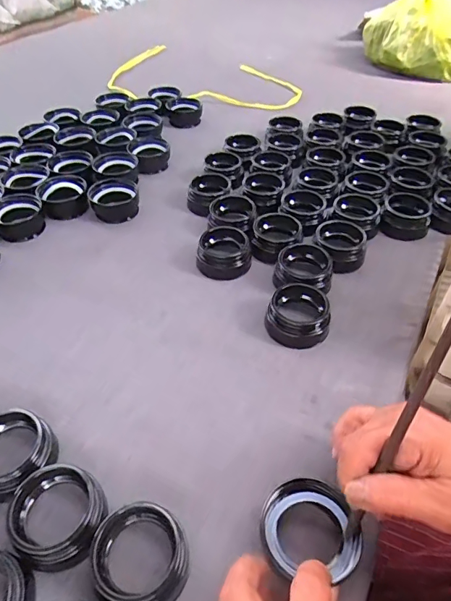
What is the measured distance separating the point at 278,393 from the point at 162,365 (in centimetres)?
11.8

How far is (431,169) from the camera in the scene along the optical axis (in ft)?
2.146

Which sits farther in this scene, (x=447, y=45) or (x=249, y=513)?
(x=447, y=45)

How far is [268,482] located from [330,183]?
1.485 feet

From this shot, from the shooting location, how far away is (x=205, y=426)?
37.7 centimetres

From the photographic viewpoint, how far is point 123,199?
0.604 meters

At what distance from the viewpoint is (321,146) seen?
0.728 meters

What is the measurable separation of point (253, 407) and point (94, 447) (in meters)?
0.144

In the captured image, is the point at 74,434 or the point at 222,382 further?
the point at 222,382

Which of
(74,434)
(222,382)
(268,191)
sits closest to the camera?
(74,434)

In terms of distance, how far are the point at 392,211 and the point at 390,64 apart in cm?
66.3

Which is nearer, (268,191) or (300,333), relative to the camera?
(300,333)

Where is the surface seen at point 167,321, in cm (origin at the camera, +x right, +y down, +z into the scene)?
(-6.4, 2.3, 46.7)

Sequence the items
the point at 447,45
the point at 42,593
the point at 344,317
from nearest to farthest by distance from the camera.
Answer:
the point at 42,593
the point at 344,317
the point at 447,45

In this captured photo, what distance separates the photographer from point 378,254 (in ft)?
1.781

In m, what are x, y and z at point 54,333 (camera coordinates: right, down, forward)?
(-0.189, 0.037, 0.465)

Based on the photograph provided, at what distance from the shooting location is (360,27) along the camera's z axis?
126.0cm

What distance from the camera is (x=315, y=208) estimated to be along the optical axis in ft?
1.985

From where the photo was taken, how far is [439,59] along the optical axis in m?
0.914

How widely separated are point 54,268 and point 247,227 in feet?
0.846

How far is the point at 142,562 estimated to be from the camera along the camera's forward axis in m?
0.306

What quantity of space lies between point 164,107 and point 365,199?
0.469m

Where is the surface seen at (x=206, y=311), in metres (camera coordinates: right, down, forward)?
(-0.021, 0.012, 0.475)
